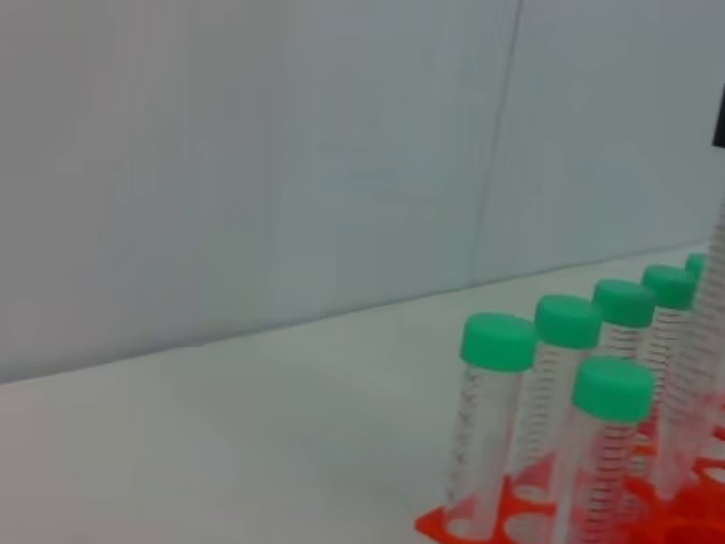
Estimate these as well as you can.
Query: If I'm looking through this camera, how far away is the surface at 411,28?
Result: 61.0 centimetres
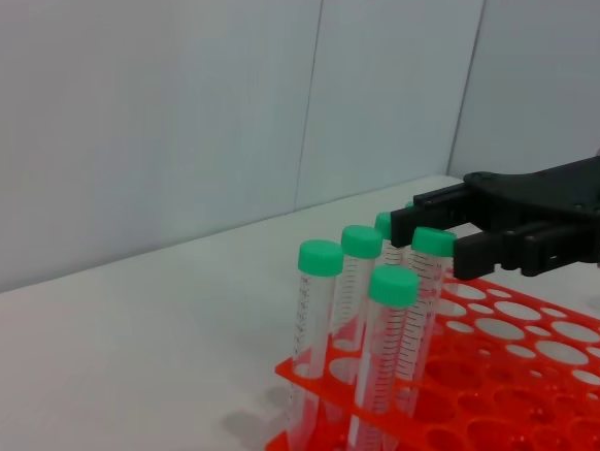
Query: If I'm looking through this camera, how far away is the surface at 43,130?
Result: 44.0 centimetres
